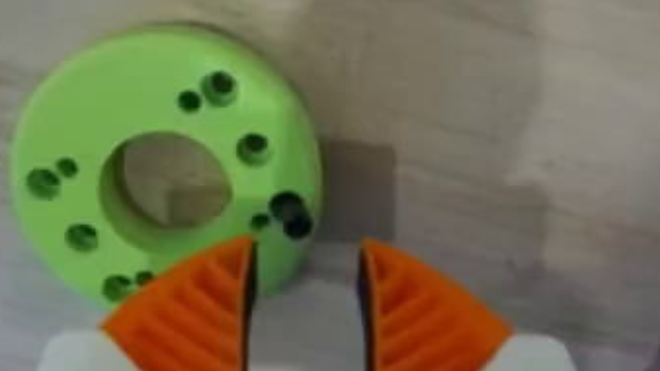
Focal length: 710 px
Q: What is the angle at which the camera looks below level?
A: 70 deg.
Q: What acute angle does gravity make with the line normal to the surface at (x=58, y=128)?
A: 3 deg.
